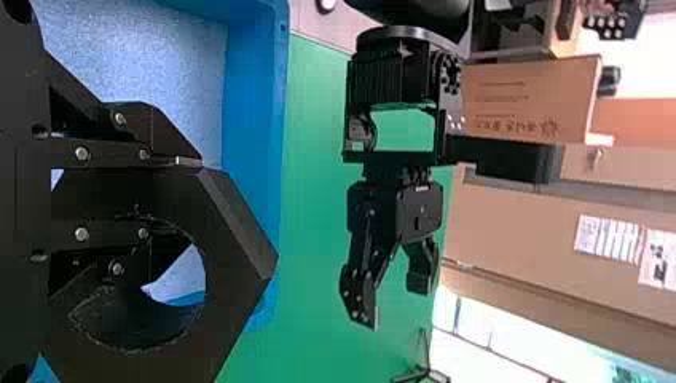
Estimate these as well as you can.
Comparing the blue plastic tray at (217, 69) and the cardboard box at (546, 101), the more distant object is the cardboard box.
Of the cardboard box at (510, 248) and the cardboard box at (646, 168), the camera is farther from the cardboard box at (510, 248).
